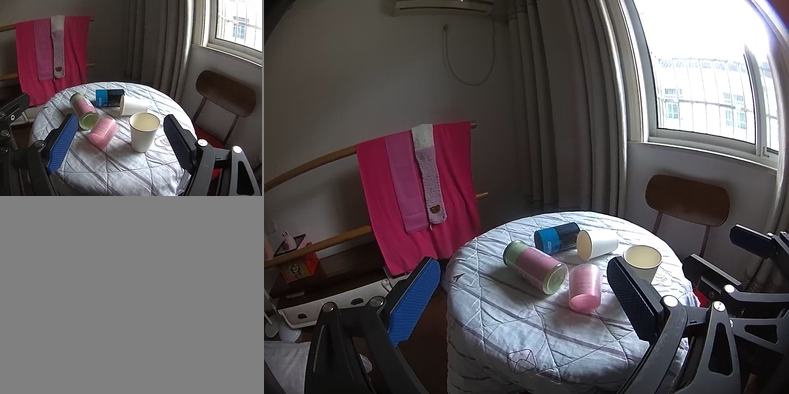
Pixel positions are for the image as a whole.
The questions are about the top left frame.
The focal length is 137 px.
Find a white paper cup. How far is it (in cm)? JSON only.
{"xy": [133, 105], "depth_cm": 43.6}
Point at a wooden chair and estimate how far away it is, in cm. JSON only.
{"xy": [225, 95], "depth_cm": 63.3}
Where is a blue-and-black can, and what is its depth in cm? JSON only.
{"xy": [109, 98], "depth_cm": 48.6}
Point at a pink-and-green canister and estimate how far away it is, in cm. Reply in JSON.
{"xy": [84, 110], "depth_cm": 37.3}
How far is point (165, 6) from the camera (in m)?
0.91
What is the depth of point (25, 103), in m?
0.12
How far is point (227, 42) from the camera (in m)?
0.74
